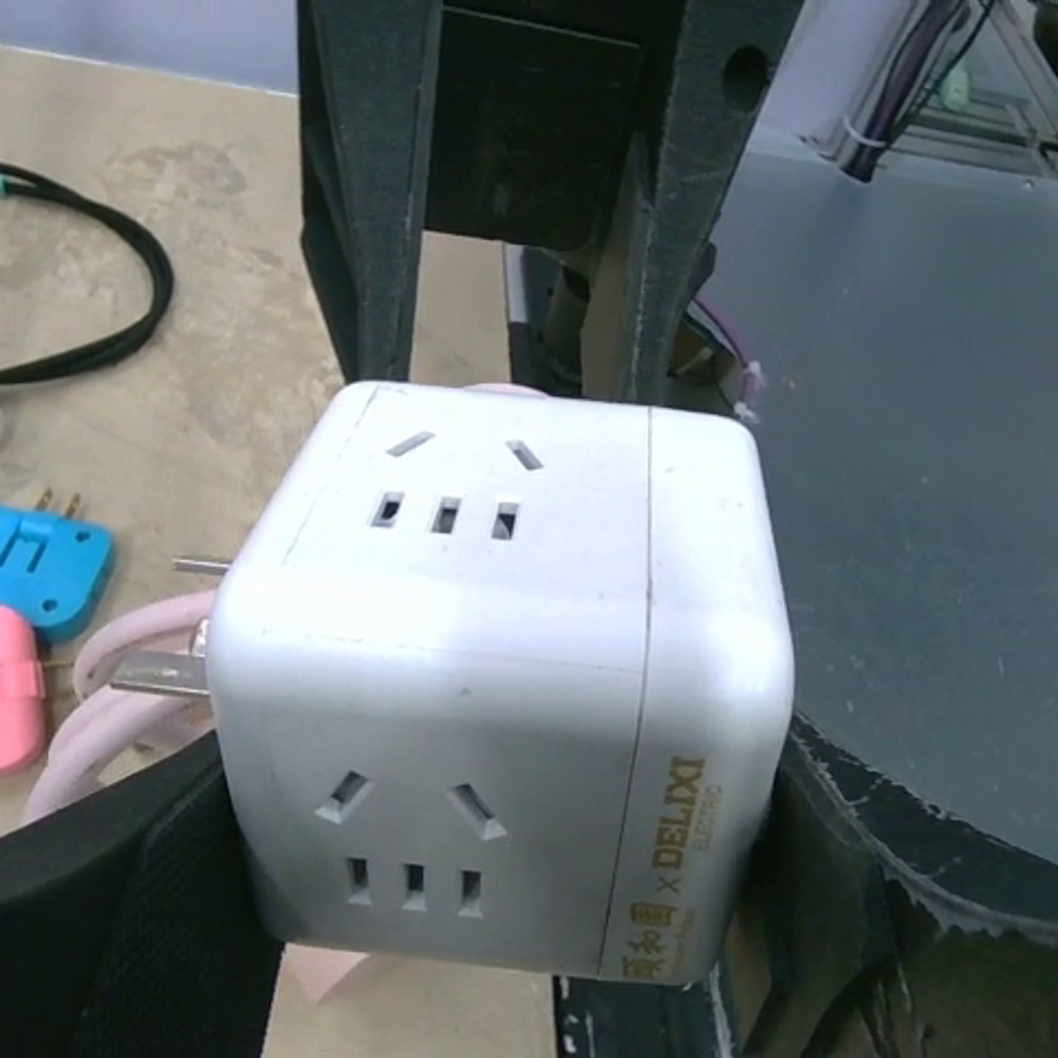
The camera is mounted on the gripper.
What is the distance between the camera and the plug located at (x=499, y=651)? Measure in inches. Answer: 3.5in
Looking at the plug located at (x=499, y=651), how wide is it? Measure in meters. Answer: 0.055m
